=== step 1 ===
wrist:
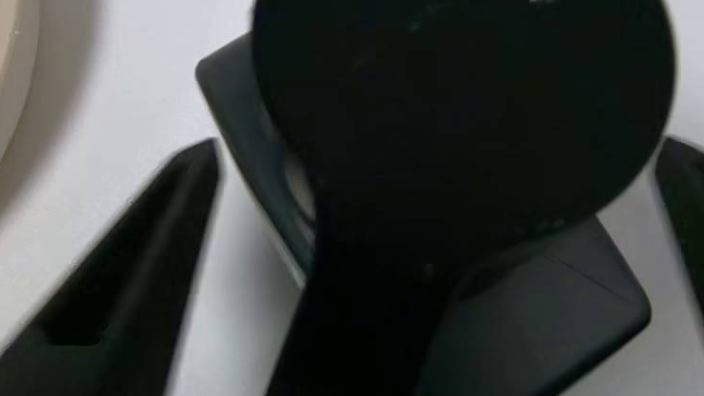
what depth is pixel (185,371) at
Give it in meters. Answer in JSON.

{"value_m": 0.180}

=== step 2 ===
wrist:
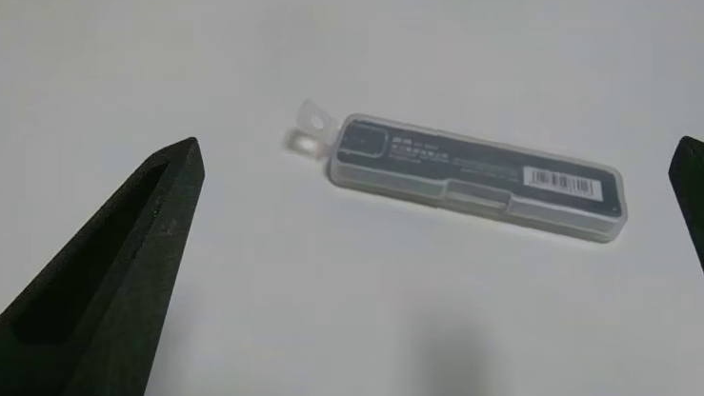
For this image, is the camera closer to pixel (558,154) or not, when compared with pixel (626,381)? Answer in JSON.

{"value": false}

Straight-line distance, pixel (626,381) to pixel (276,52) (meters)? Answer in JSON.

{"value_m": 0.239}

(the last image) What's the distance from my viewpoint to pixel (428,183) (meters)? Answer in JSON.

{"value_m": 0.266}

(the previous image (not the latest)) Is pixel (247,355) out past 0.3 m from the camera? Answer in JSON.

{"value": false}

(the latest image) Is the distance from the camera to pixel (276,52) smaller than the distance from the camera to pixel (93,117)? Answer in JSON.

{"value": false}

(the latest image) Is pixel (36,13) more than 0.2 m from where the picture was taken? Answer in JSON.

{"value": true}

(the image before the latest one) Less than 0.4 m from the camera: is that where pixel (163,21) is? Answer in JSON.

{"value": true}

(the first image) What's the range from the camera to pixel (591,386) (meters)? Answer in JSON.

{"value_m": 0.183}

